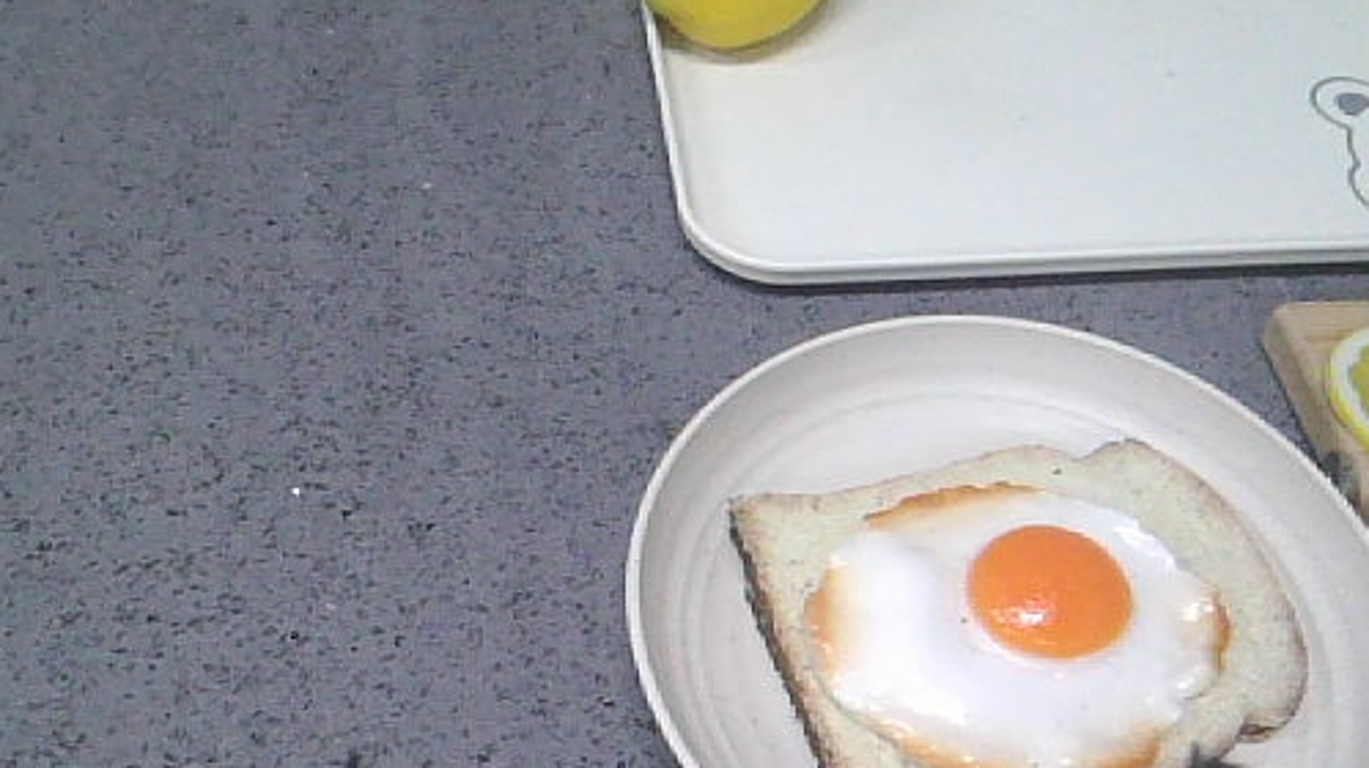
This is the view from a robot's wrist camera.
If a hand at the photo's centre retreats from the fried egg near [1008, 629], does it go right or left?
(a) left (b) right
-> a
Want the fried egg near [1008, 629] farther from the image centre? Push it from which side, right or left?
(a) right (b) left
-> b
